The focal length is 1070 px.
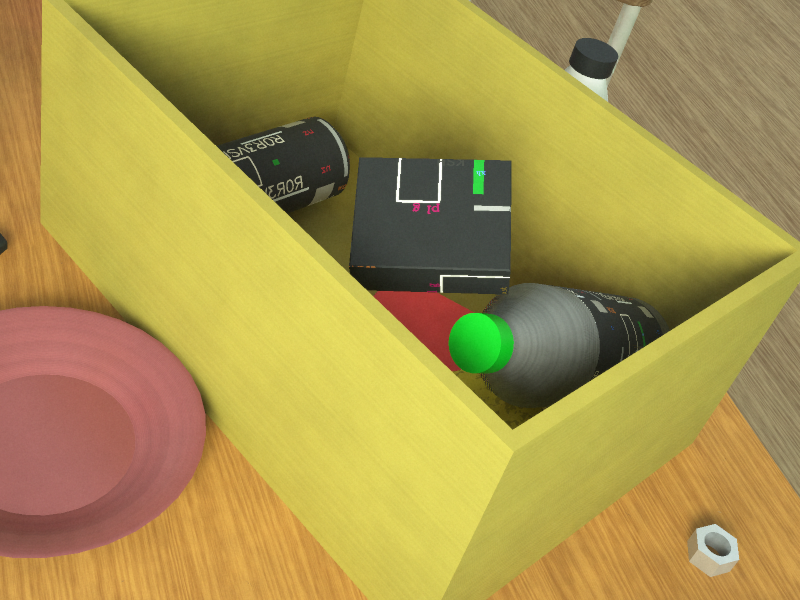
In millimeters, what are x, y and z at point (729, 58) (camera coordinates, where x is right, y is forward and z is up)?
(940, 3063, 689)

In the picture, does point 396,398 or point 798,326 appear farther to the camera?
point 798,326

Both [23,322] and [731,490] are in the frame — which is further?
[731,490]

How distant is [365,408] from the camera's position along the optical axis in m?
0.512

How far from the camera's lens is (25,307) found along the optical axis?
63.4 cm

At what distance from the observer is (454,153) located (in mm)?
773

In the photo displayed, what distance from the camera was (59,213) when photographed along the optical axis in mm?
693

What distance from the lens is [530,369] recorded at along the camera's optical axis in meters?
0.547

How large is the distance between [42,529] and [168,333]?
0.460 ft

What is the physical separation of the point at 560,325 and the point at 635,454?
10.9 centimetres

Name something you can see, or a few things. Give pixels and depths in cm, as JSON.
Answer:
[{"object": "box", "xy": [432, 225], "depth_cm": 56.6}]

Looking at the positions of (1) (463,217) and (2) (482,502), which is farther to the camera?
(1) (463,217)

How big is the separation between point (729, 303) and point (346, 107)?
0.393m

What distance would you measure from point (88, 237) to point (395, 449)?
27.8 centimetres

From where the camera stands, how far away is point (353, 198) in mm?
814

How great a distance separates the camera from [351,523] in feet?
1.833

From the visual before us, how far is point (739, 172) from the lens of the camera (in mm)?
2624

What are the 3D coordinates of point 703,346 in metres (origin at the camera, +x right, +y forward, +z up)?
(0.157, 0.555, -0.024)
